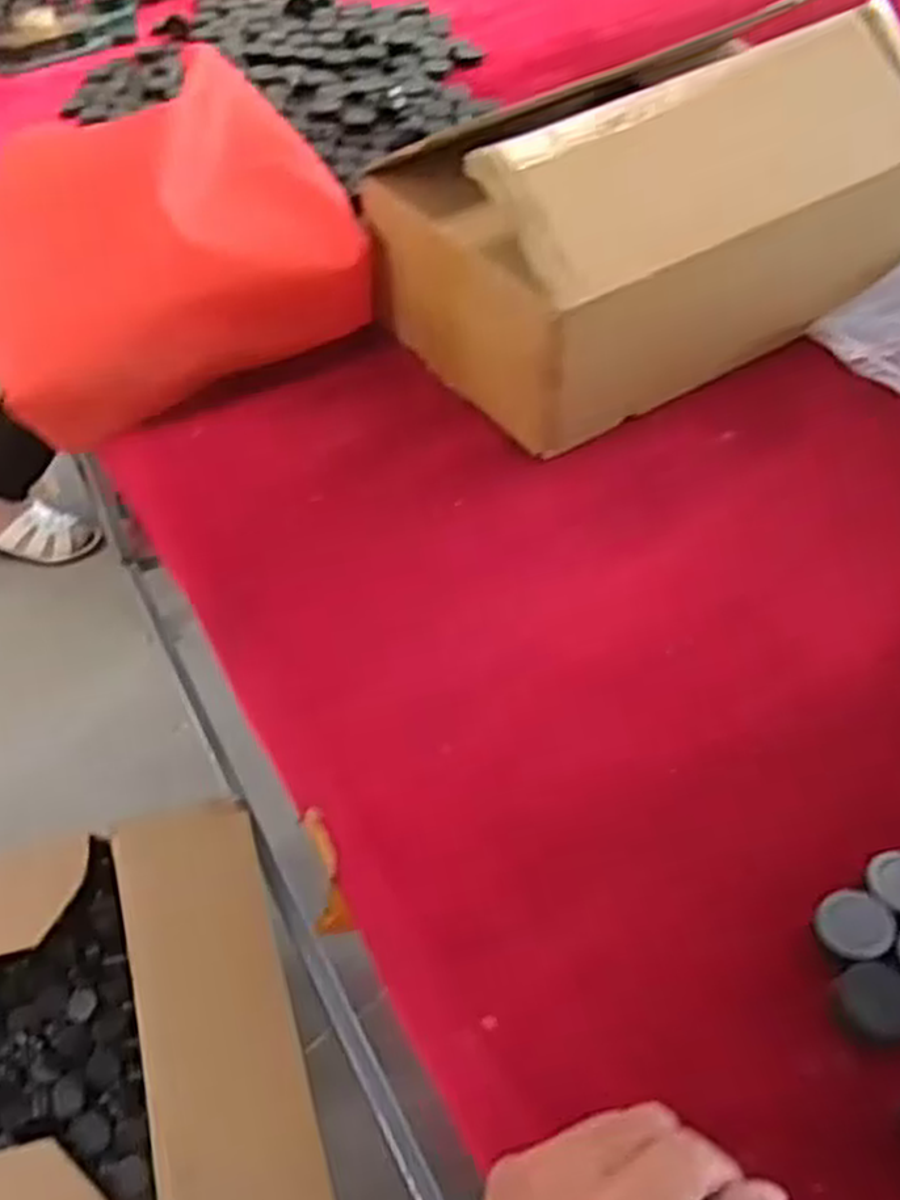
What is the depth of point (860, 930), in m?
0.46
